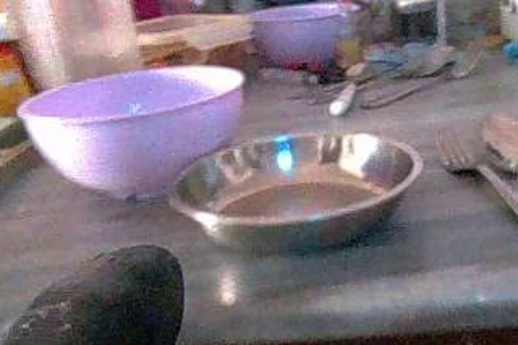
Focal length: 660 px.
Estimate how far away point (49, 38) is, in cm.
54.9
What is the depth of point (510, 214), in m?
0.362
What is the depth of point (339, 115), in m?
0.566
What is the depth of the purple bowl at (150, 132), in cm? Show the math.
Real span ≈ 12.7 cm
Edges: (32, 143), (237, 125)
Apparent span = √((237 - 32)² + (143 - 125)²) = 206 px
Depth = focal length · real span / apparent span = 660 · 12.7 / 206 = 40.7 cm
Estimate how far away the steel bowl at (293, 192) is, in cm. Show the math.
Real span ≈ 13.1 cm
Edges: (169, 201), (411, 185)
Apparent span = √((411 - 169)² + (201 - 185)²) = 243 px
Depth = focal length · real span / apparent span = 660 · 13.1 / 243 = 35.6 cm
